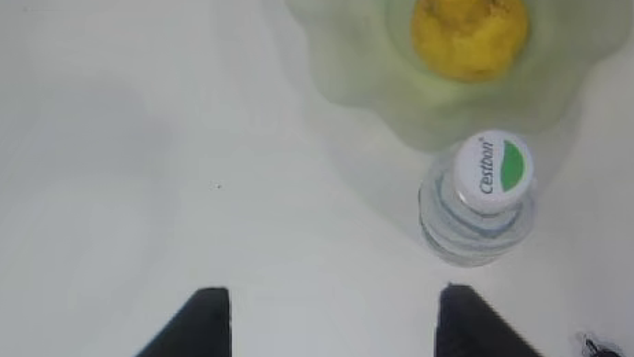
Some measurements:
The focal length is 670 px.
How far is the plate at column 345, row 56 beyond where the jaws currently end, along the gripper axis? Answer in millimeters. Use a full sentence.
Projected onto the approach axis, the distance from the fingertips to the plate at column 345, row 56 comes to 349 mm.
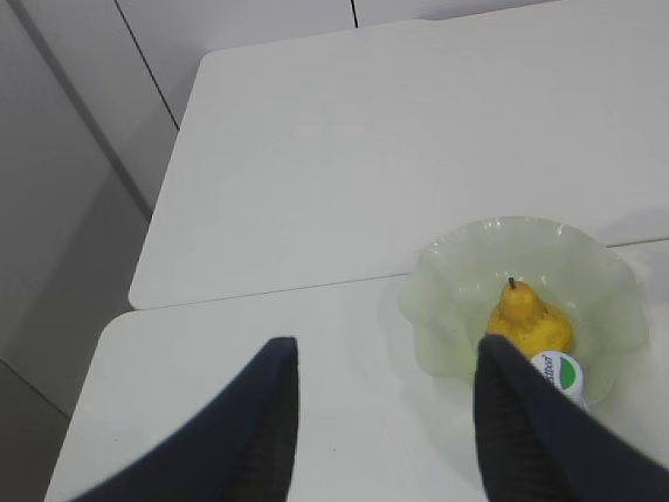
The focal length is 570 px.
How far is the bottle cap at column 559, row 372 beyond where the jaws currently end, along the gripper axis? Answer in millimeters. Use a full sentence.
Projected onto the approach axis, the distance from the fingertips to the bottle cap at column 559, row 372 comes to 184 mm.
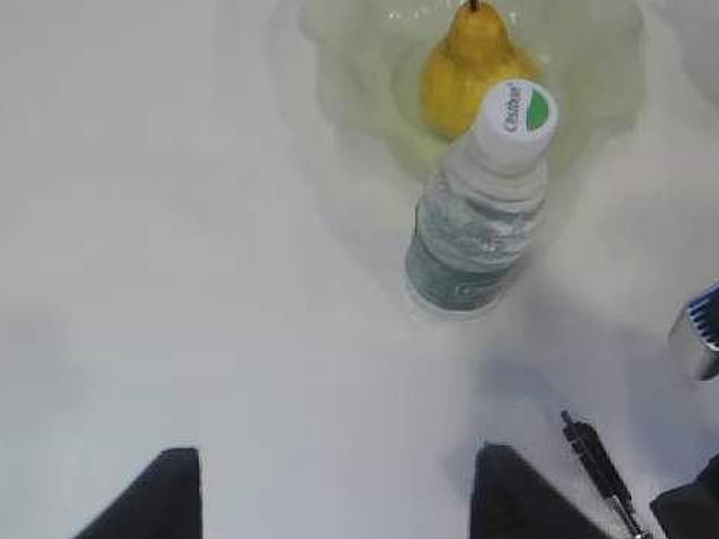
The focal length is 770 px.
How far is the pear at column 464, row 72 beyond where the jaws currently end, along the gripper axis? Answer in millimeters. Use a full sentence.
Projected onto the approach axis, the distance from the fingertips to the pear at column 464, row 72 comes to 380 mm.
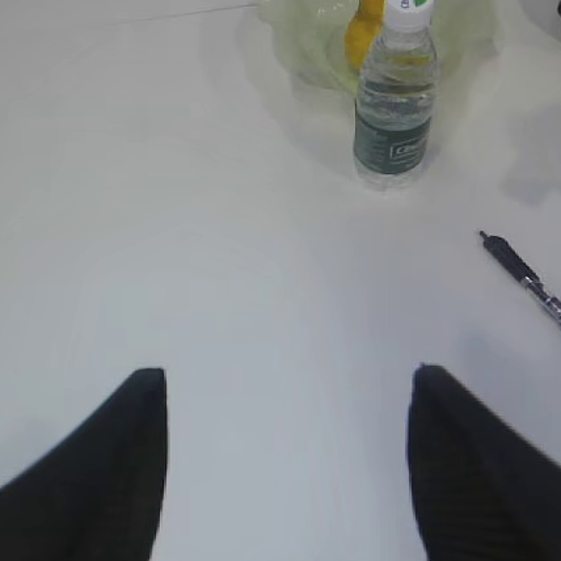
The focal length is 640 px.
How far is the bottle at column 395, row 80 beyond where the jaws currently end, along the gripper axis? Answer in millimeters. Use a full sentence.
Projected onto the approach axis, the distance from the fingertips to the bottle at column 395, row 80 comes to 365 mm.
